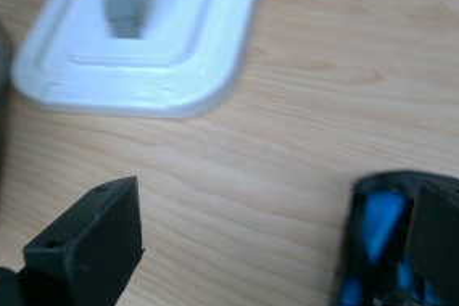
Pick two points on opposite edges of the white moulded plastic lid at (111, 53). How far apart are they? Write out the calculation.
Actual size ≈ 16.9 cm
Opposite edges: (18, 53), (242, 53)
Size in pixels = 242 − 18 = 224 px
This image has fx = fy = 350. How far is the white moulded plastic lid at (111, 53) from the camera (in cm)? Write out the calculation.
Distance from the camera = focal length × actual size ÷ size in pixels = 350 × 16.9 ÷ 224 = 26.4 cm
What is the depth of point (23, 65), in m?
0.254
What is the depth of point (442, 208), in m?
0.085
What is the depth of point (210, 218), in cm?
19.7
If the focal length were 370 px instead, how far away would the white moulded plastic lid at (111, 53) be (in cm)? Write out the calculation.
Distance from the camera = focal length × actual size ÷ size in pixels = 370 × 16.9 ÷ 224 = 27.9 cm
